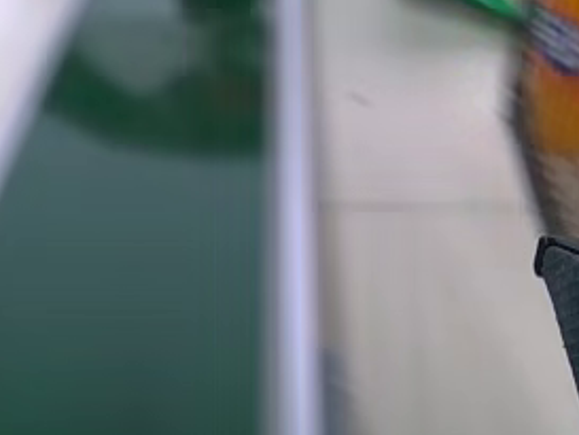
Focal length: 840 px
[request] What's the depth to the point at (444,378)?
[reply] about 27.0 centimetres
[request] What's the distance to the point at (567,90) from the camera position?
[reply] about 34.2 centimetres
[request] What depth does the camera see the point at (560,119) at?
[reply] about 35.2 centimetres
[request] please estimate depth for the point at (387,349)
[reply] about 27.7 centimetres
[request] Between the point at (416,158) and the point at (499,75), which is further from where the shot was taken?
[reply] the point at (499,75)
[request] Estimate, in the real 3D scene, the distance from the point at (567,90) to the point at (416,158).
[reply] about 6.4 centimetres
